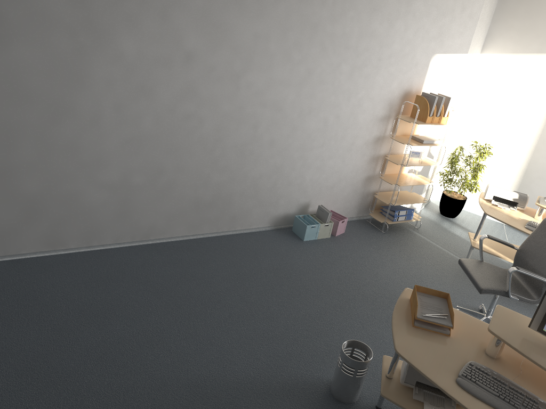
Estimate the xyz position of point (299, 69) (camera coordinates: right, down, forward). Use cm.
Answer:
(26, -132, 463)

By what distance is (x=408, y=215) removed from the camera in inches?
231

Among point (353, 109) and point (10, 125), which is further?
point (353, 109)

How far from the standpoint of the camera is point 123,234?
4.47 meters

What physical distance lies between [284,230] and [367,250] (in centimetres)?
94

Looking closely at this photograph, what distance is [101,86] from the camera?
3785 mm

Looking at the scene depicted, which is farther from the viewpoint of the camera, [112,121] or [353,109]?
[353,109]

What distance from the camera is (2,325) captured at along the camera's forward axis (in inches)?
130

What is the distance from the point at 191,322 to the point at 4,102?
216 cm

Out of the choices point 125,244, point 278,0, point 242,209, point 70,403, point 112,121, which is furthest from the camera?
point 242,209

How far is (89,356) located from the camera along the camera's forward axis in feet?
10.5

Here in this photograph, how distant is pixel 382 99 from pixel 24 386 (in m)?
4.35

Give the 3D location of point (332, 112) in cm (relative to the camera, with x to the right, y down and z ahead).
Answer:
(64, -99, 507)

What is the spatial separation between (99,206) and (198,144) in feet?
3.44

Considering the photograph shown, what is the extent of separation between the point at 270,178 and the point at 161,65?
1662 mm

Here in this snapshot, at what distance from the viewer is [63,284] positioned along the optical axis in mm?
3824

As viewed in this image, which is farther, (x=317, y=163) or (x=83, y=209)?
(x=317, y=163)

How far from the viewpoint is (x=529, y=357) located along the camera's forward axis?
2.53 meters

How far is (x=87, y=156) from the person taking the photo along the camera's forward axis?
13.1ft

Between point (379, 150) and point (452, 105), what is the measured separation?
1261mm

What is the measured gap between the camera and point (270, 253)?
4.84 meters

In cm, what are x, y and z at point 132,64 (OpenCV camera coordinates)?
(-114, -114, 383)

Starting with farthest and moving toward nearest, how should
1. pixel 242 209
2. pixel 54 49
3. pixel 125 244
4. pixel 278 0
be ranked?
pixel 242 209 → pixel 125 244 → pixel 278 0 → pixel 54 49
